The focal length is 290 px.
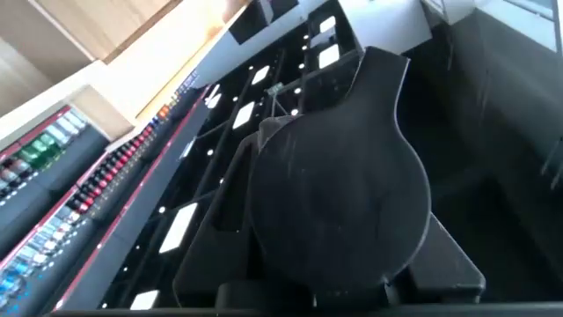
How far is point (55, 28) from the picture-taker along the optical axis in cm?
66.4

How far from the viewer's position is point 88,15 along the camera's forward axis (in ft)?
2.136

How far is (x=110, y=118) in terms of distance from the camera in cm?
82.0

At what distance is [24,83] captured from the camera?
658 millimetres

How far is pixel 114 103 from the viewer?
2.623 feet

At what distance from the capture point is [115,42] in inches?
26.94

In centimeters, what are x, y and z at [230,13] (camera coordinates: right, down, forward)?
(-25.7, -74.0, 148.7)

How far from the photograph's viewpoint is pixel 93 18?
0.654 metres

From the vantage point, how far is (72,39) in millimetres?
669

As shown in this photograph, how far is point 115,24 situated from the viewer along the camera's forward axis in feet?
2.156
